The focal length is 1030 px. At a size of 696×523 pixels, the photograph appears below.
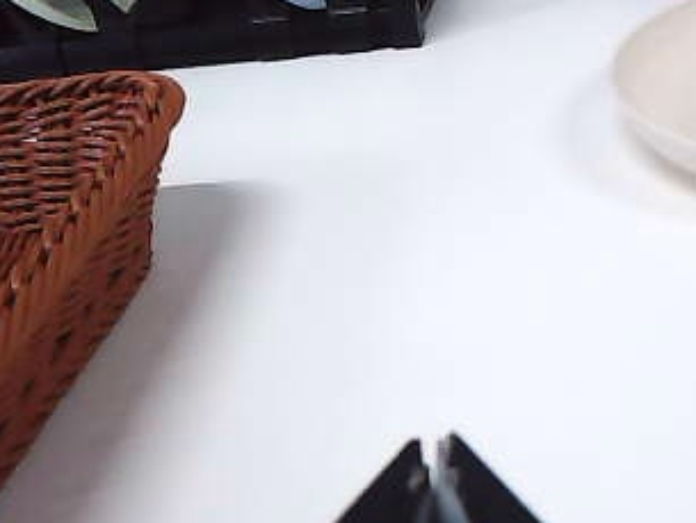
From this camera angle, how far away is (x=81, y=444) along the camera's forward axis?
12.98 inches

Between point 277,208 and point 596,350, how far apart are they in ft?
0.563

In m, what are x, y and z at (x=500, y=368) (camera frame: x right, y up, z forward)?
(0.048, -0.033, 0.317)

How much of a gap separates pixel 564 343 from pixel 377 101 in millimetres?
230

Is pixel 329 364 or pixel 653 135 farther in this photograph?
pixel 653 135

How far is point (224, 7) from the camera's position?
62.5cm

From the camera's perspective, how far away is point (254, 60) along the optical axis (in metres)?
0.599

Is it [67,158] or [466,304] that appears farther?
[67,158]

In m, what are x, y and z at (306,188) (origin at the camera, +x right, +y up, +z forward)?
(-0.018, 0.032, 0.450)

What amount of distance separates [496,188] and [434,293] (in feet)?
0.249

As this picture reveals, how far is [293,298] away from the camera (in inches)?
14.86

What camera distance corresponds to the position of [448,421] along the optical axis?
0.989ft

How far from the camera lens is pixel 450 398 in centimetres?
31.0

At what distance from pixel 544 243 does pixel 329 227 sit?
0.298 feet

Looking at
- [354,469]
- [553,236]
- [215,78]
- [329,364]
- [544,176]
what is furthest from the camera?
[215,78]

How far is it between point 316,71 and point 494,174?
0.573ft

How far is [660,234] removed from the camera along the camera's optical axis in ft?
1.187

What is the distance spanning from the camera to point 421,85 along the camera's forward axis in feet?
1.717

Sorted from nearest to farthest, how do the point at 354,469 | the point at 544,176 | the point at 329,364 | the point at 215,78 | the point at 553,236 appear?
the point at 354,469, the point at 329,364, the point at 553,236, the point at 544,176, the point at 215,78

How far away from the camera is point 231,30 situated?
0.594 meters

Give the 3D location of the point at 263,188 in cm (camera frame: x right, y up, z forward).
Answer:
(-3.7, 3.2, 45.8)

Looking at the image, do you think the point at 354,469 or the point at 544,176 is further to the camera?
the point at 544,176

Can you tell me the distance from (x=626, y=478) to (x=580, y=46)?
31.1 centimetres
